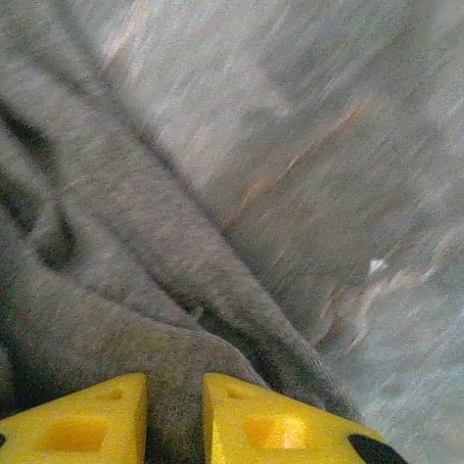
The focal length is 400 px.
In the tool frame, the grey cloth near (35,258) is offset from the fingertips by 0.04 m to the left, 0.02 m up and 0.02 m forward.
